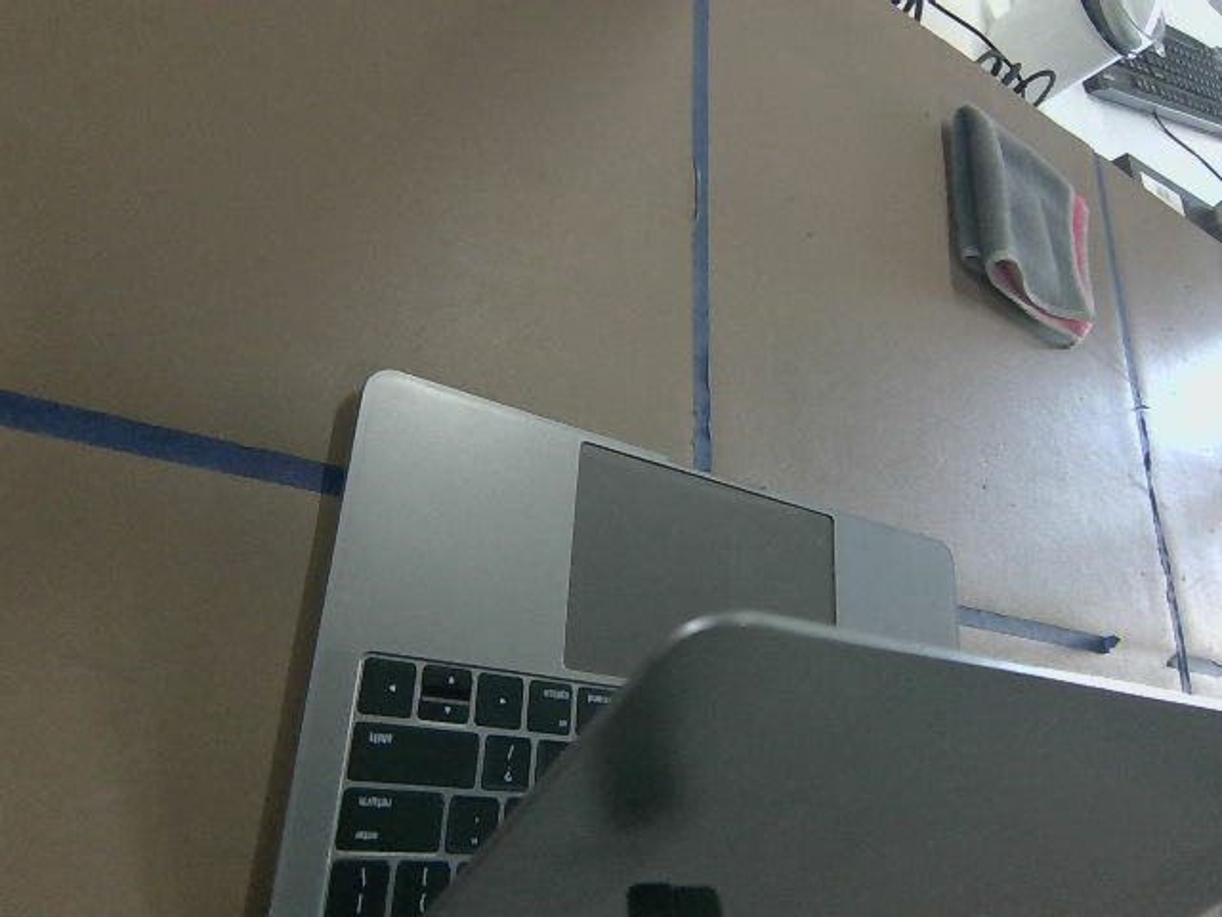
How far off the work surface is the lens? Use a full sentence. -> The lens's height over the work surface is 27.8 cm.
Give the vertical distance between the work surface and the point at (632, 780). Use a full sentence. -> Measured up from the work surface, the point at (632, 780) is at 13.5 cm.
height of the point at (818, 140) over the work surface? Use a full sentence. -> The point at (818, 140) is 0.0 cm above the work surface.
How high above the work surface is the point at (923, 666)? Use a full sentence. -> Measured up from the work surface, the point at (923, 666) is at 17.6 cm.
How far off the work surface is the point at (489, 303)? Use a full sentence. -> The point at (489, 303) is 0.0 cm above the work surface.
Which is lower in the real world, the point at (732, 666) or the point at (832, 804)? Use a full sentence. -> Of the point at (732, 666) and the point at (832, 804), the point at (832, 804) is lower.
